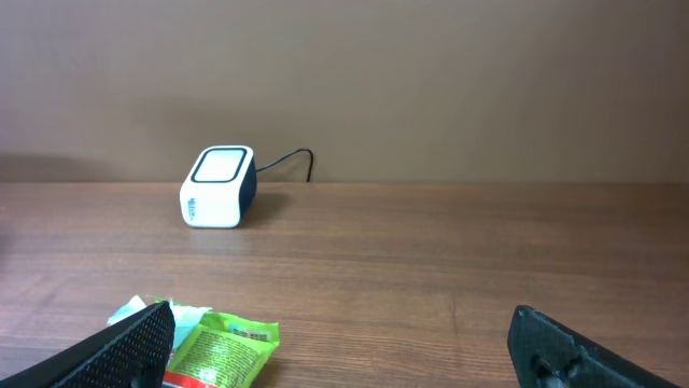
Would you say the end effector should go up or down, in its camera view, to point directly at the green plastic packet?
down
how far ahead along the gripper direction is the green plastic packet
122 mm
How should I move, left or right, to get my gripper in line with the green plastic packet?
left
